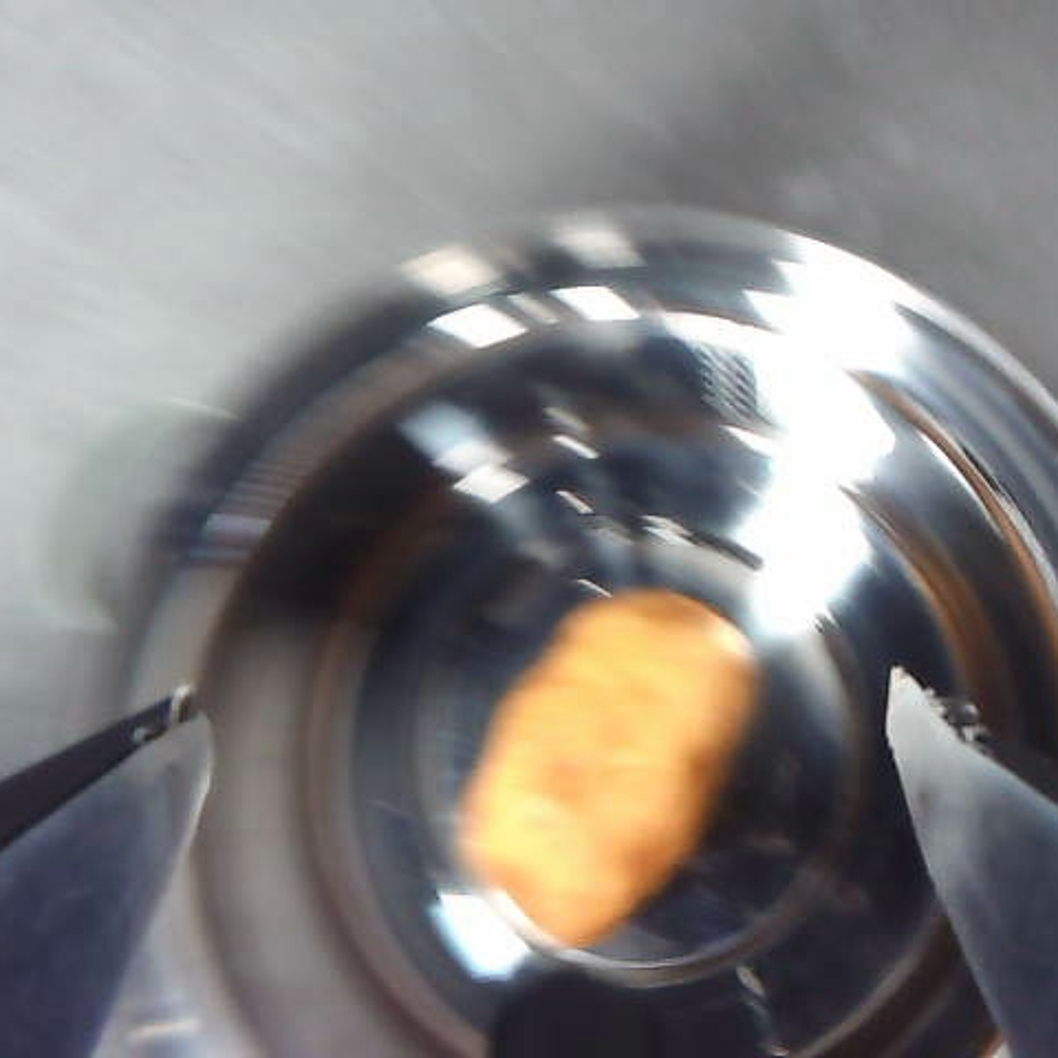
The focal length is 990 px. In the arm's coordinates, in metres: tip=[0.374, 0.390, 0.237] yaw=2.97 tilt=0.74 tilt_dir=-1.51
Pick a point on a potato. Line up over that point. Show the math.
Potato: pixel (609, 761)
Going straight down, the gripper lands at: (646, 789)
Error right in the image: about -0.009 m
Error up in the image: about 0.007 m
Image right, in the arm's axes = (cos(yaw), sin(yaw)) = (cos(2.97), sin(2.97)) = (-0.985, 0.171)
Image up, in the arm's axes = (-sin(yaw), cos(yaw)) = (-0.171, -0.985)
Move = error right * image right + error up * image up = -0.009 * (-0.985, 0.171) + 0.007 * (-0.171, -0.985) = (0.008, -0.008) m
Target = tip + move = (0.374, 0.390) + (0.008, -0.008) = (0.382, 0.382) m
Length of the move = sqrt(0.008^2 + (-0.008)^2) = 0.011 m
Lined up before moving (within 0.02 m)? 0.011 < 0.02, so yes
